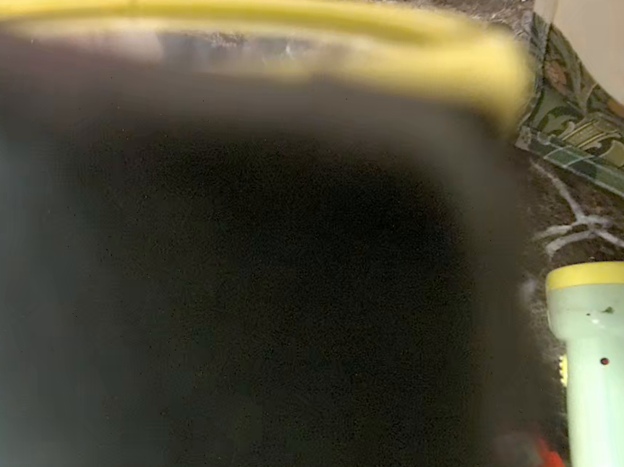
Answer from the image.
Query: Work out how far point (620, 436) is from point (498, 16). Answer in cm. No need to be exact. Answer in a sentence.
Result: That's roughly 26 cm.
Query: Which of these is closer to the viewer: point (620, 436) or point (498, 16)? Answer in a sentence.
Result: Point (620, 436) is closer.
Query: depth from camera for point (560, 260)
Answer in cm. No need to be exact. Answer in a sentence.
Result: I'd say 33 cm.
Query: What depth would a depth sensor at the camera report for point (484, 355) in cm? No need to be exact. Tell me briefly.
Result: Maybe 3 cm.
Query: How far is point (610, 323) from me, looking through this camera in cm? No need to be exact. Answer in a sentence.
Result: I'd estimate 27 cm.
